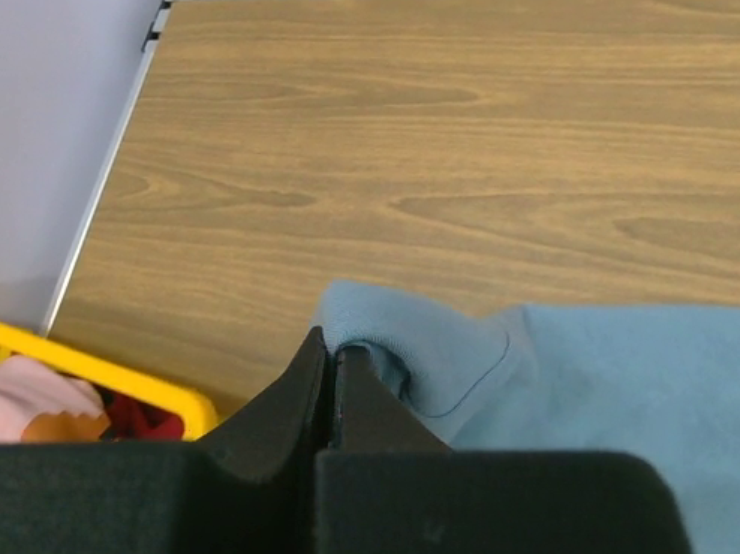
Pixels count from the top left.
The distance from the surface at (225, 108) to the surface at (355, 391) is 14 inches.
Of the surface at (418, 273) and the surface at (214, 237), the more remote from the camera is the surface at (214, 237).
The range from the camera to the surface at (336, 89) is 15 inches.
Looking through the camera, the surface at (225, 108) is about 16 inches away.
